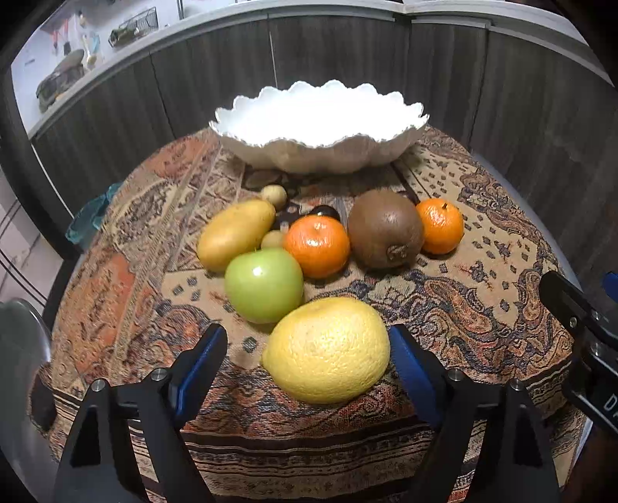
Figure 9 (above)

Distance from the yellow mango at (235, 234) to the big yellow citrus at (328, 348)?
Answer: 10.9 centimetres
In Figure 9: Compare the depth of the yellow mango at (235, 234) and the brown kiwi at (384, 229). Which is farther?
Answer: The yellow mango
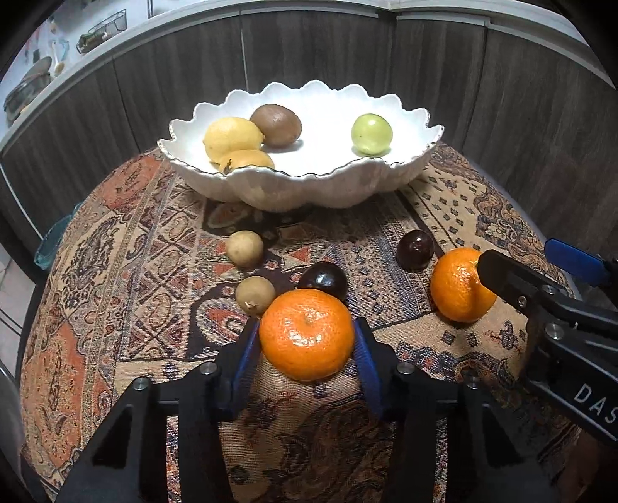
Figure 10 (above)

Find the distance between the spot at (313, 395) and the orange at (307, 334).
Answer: 3.9 centimetres
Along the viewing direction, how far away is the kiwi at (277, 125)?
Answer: 23.0 centimetres
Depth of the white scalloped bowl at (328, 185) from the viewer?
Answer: 13.7 centimetres
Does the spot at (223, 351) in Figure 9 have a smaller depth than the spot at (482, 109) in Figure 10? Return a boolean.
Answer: True
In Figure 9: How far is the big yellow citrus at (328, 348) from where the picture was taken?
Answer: 9.5 centimetres
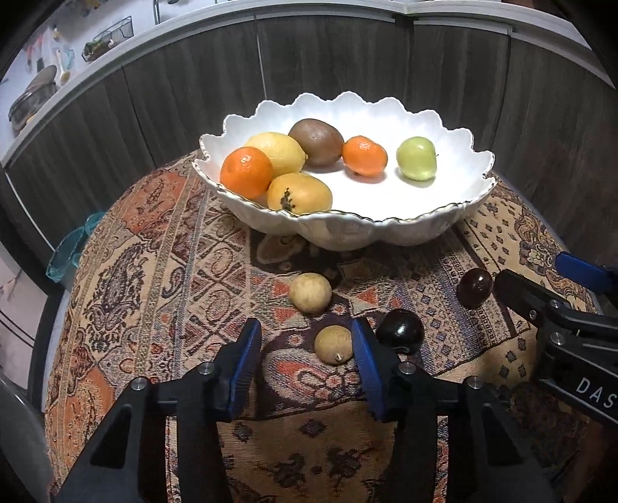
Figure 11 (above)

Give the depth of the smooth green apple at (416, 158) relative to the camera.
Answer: 20.4 centimetres
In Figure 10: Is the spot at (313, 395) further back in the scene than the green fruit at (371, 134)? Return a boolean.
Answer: False
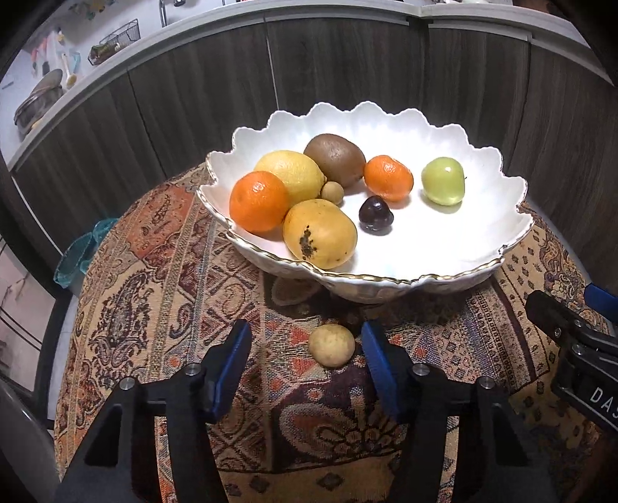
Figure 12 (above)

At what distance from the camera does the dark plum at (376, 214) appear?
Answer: 17.9 centimetres
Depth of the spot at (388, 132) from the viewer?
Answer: 26.3 centimetres
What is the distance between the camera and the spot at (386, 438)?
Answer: 10.1 centimetres
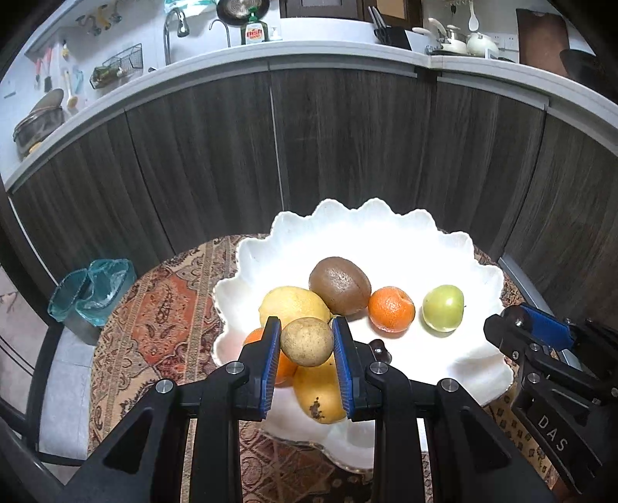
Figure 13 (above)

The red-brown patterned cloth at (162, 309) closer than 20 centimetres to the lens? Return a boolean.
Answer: False
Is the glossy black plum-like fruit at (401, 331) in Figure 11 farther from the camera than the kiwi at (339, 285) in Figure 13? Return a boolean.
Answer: False
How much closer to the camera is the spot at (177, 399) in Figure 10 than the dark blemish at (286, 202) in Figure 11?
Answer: 9.2 centimetres
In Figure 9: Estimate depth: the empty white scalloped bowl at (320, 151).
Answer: 19.4 centimetres
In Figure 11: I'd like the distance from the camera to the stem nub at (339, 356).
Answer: 11.9 centimetres
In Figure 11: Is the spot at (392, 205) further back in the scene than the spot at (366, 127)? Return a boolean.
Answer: False
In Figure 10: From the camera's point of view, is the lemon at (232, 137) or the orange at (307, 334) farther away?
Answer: The lemon
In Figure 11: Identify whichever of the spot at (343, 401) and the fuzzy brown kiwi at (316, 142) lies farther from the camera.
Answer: The fuzzy brown kiwi at (316, 142)
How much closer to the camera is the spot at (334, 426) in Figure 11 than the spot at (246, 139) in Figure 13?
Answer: 44.0 centimetres
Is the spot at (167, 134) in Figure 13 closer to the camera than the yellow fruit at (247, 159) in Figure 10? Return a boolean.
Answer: False
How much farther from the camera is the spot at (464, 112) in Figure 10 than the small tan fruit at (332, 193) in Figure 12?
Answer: 14.3 centimetres
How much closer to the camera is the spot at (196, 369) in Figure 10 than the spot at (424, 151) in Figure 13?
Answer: 53.7 centimetres
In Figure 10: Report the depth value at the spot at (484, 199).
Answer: 21.0 centimetres
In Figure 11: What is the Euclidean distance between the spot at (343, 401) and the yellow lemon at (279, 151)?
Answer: 20.1 centimetres
